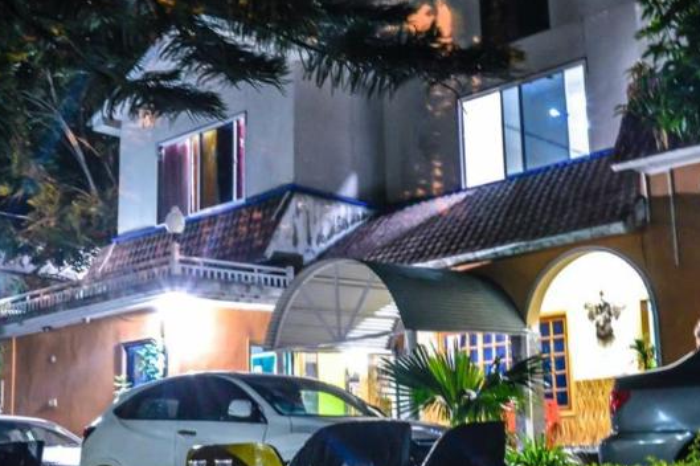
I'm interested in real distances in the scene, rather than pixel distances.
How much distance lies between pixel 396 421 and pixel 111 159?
23.2 metres

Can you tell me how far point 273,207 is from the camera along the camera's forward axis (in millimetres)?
18754

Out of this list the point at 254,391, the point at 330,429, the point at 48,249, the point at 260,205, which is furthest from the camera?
the point at 48,249

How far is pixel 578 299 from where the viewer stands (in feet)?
58.5

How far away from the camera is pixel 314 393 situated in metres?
12.6

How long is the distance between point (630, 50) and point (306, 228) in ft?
21.4

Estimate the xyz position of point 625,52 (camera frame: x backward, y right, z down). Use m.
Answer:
(-16.00, 4.42, -2.90)

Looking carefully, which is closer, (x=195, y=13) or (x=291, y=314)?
(x=195, y=13)

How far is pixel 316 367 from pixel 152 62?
299 inches

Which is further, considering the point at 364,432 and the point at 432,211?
the point at 432,211

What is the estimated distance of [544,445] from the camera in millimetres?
9655

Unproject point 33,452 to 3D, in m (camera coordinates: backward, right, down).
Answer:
(-6.79, -2.09, 1.45)

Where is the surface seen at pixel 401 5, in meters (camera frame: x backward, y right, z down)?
(-7.98, 0.41, -1.79)

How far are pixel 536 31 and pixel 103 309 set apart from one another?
30.4ft

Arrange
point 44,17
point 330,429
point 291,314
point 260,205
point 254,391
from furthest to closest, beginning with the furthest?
point 260,205
point 291,314
point 254,391
point 44,17
point 330,429

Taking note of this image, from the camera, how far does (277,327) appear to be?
15919 mm

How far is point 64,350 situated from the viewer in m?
20.8

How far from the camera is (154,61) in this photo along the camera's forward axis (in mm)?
21797

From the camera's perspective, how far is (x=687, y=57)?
9935 millimetres

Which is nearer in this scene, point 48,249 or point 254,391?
point 254,391

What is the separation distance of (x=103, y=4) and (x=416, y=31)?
236 centimetres

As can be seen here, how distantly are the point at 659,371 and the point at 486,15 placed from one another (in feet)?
38.6

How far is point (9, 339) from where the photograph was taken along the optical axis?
22.2 meters
